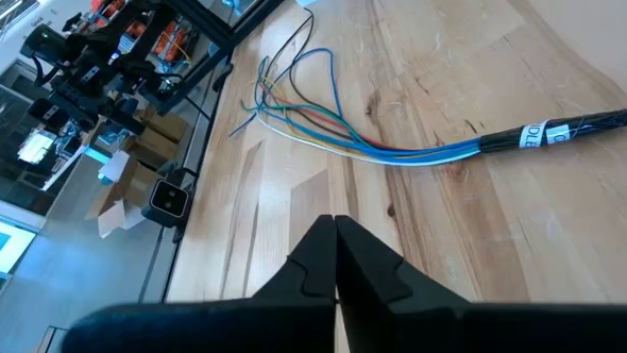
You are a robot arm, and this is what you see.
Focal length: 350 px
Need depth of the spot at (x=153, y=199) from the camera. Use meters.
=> approx. 0.4 metres
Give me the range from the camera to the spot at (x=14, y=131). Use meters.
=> approx. 3.7 metres
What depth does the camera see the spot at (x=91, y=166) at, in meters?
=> approx. 3.6 metres
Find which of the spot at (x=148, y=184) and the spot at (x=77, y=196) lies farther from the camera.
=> the spot at (x=77, y=196)
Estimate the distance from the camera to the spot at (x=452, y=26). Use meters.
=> approx. 0.3 metres
